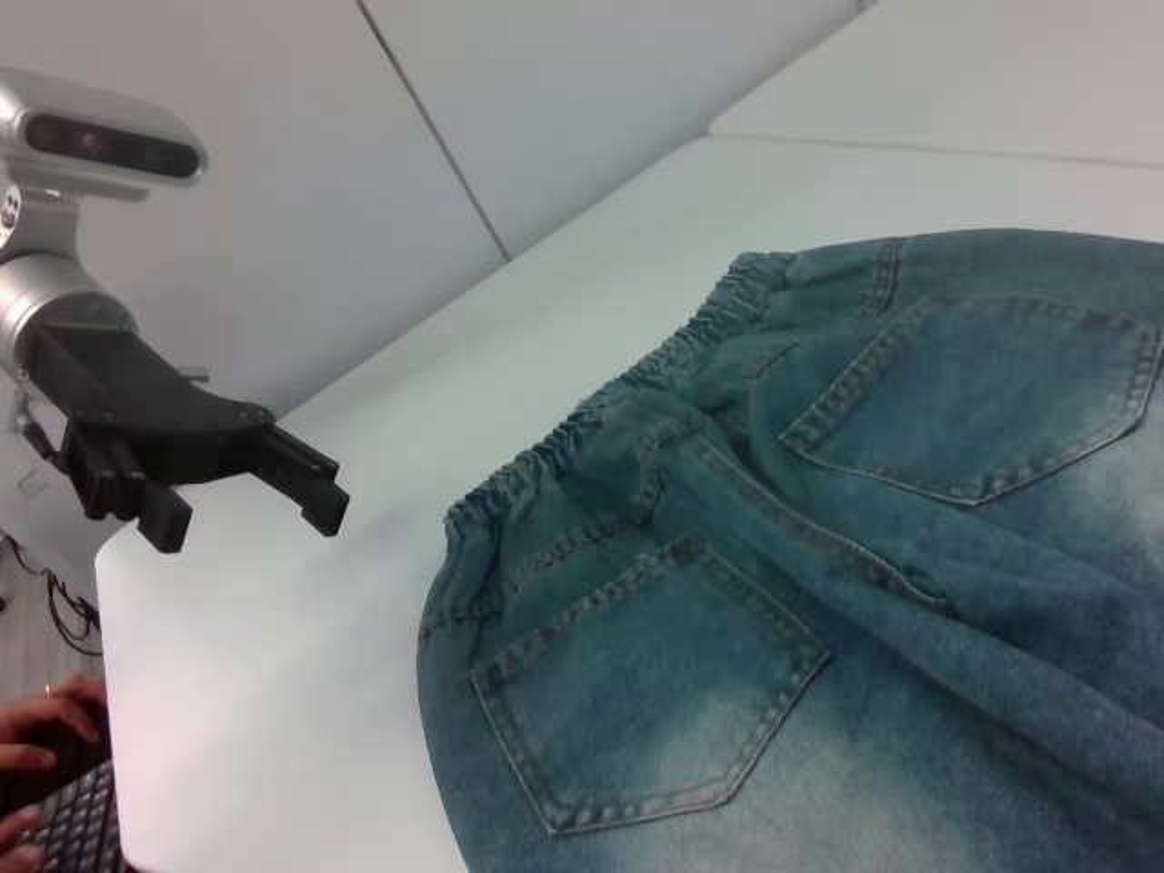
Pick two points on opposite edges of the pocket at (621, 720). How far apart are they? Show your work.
Actual size ≈ 12.2 cm
Endpoints: (522, 784), (789, 613)
Apparent size = √((789 − 522)² + (784 − 613)²) = 317 px
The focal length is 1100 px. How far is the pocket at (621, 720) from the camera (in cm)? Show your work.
Distance = focal length × actual size ÷ apparent size = 1100 × 12.2 ÷ 317 = 42.3 cm
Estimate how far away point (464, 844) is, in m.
0.414
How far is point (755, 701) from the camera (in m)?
0.403
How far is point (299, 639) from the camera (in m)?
0.624
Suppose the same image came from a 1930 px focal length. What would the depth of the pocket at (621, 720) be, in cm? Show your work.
Distance = focal length × actual size ÷ apparent size = 1930 × 12.2 ÷ 317 = 74.3 cm
